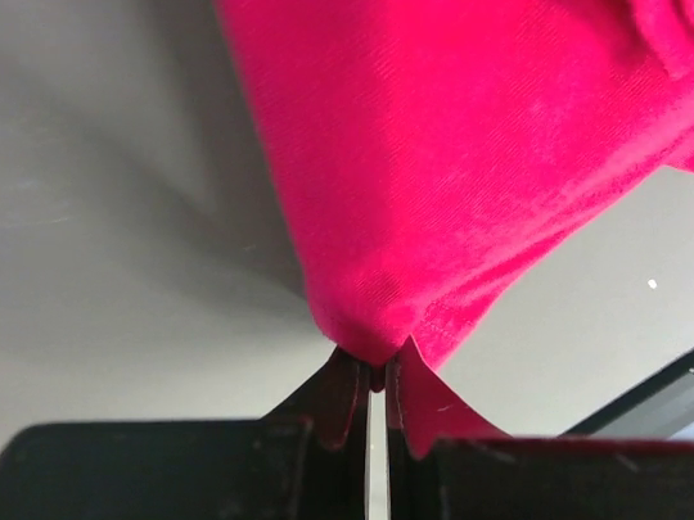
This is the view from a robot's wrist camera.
1. Check which of the cloth at pixel (472,130) and point (228,308) is farther from the camera. Reply in plain English.
Comparing point (228,308) and the cloth at pixel (472,130), the more distant object is point (228,308).
2. How far into the scene is point (133,118), counting from the camera? Reply in plain English.
The z-distance from the camera to point (133,118) is 9.0 cm.
3. Give the depth of point (382,302) relative to the camera. Reply in plain English.
From the viewpoint of this photo, point (382,302) is 11.5 cm away.
4. What distance separates point (314,181) from the camera? Reply in plain English.
From the lens, point (314,181) is about 10.0 cm away.
5. what is distance of point (255,44) to the camera
Reply in plain English.
The distance from the camera to point (255,44) is 8.3 cm.
